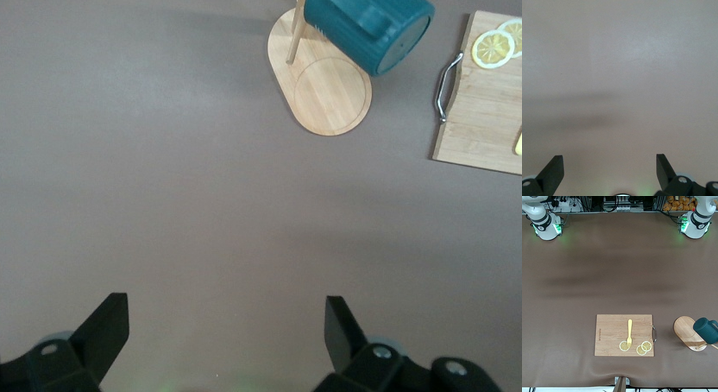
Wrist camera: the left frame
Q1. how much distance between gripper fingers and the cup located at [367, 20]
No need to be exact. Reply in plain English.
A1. The separation between the fingertips and the cup located at [367, 20] measures 25 cm.

